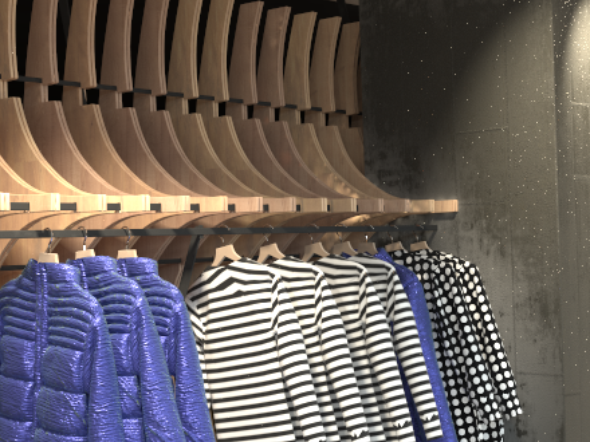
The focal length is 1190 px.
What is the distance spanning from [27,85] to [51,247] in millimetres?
767

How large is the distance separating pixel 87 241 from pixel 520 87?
202 cm

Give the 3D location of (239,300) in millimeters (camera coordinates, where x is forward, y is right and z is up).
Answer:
(4547, -207, -302)

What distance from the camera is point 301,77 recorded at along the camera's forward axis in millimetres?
5941

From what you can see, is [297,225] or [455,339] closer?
[455,339]

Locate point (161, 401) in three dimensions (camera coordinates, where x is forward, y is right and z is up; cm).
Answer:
(389, -42, -58)

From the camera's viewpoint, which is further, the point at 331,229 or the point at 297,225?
the point at 297,225

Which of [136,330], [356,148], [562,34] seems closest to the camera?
[136,330]

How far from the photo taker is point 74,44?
5.06 meters

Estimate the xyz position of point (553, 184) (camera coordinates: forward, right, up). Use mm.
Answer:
(5189, 1142, 165)

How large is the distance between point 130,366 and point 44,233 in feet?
1.76

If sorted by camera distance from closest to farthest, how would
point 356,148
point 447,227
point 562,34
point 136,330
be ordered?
point 136,330, point 562,34, point 447,227, point 356,148

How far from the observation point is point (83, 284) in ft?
13.5

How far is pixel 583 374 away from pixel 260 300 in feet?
5.59

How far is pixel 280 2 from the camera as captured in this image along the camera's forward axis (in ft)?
24.9

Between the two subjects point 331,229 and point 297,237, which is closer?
point 331,229

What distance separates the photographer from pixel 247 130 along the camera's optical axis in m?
5.68

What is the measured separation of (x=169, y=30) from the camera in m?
8.52

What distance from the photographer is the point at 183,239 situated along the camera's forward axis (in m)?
5.17

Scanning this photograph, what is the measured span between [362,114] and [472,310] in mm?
1240

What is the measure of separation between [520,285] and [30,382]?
2275 mm

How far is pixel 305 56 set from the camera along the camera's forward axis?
5.92 m

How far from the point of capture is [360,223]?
18.6 ft
